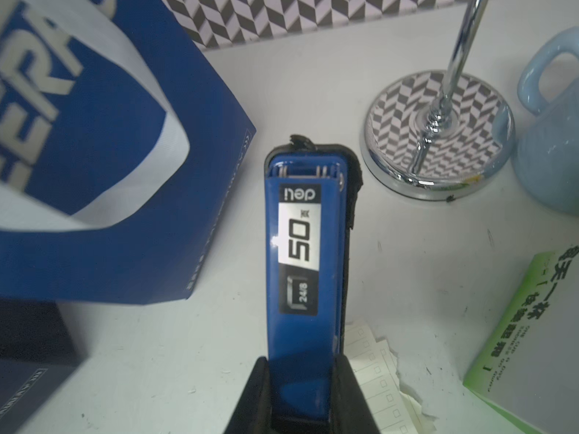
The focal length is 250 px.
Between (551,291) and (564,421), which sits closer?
(564,421)

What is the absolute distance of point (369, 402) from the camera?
197 millimetres

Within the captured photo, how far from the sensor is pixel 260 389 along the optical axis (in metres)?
0.071

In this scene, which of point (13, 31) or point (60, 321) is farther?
point (60, 321)

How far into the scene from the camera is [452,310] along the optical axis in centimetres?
21.3

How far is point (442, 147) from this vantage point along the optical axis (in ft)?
0.835

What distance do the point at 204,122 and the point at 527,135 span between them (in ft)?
0.956

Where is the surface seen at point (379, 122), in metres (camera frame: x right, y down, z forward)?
(0.102, -0.099, 0.285)

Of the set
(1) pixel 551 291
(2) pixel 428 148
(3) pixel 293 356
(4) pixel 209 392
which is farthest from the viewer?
(2) pixel 428 148

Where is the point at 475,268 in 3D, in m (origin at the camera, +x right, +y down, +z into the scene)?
(0.167, 0.043, 0.223)

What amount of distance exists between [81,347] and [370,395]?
30.1cm

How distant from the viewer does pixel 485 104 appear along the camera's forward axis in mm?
263

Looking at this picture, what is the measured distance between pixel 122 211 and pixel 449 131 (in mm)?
300

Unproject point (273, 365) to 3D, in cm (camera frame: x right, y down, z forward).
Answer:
(-0.5, 4.7, 8.2)

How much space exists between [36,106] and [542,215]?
38.0 centimetres

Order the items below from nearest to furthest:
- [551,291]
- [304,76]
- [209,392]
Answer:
[551,291], [209,392], [304,76]

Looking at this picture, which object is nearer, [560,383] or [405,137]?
[560,383]

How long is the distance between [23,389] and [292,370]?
28.4 cm

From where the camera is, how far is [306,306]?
81 mm

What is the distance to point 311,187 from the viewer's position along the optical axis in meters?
0.078

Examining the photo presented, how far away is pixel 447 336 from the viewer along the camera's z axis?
206 mm

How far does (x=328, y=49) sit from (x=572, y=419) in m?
0.418

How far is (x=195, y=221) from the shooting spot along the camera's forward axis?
234 mm
